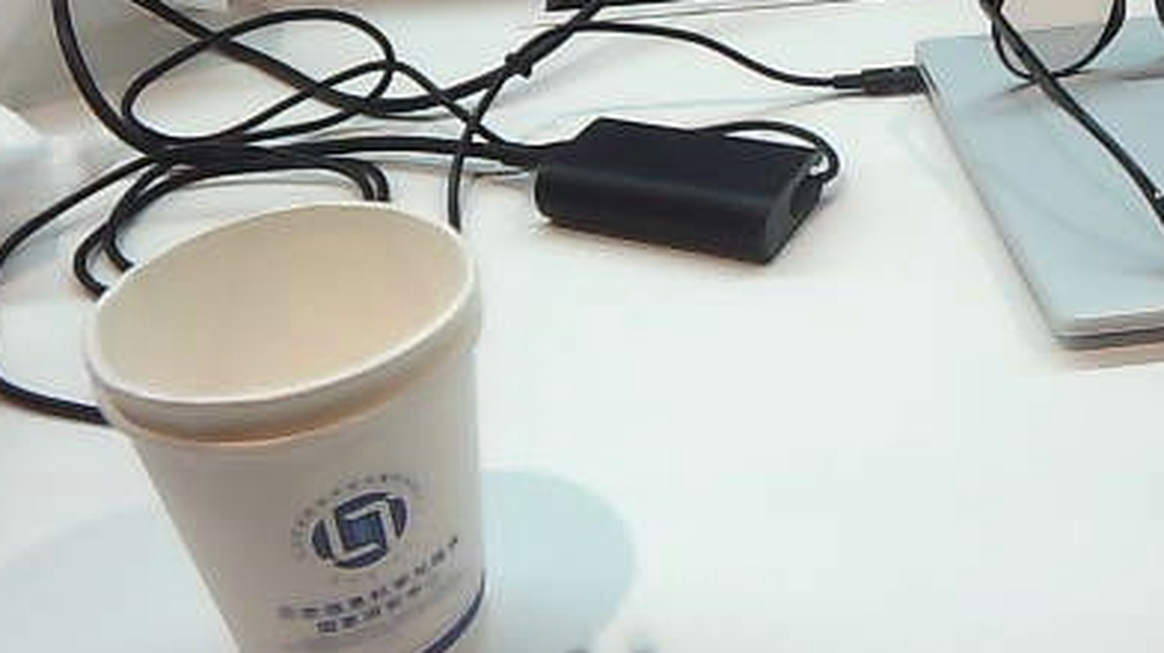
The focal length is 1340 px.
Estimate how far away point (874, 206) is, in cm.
47.5
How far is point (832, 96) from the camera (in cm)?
55.8
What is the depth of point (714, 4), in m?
0.657
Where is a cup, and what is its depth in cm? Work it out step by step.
Position in the image: (307, 446)
Opposite edges: (145, 464), (480, 459)
Apparent size = sqrt((480 - 145)**2 + (464 - 459)**2) = 335 px
Actual size ~ 6.4 cm
Distance from the camera = focal length * actual size / apparent size = 1340 * 6.4 / 335 = 25.6 cm
